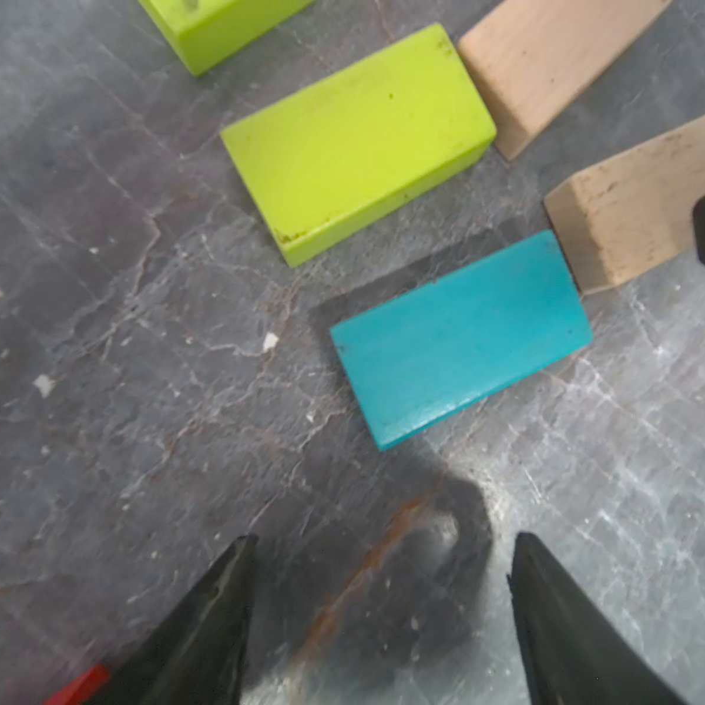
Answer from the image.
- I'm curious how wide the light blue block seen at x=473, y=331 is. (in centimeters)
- About 2.8 centimeters across.
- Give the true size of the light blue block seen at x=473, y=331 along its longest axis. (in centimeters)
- Around 6.1 centimeters, longest side.
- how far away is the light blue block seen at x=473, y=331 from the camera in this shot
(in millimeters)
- Depth: 96 millimeters.
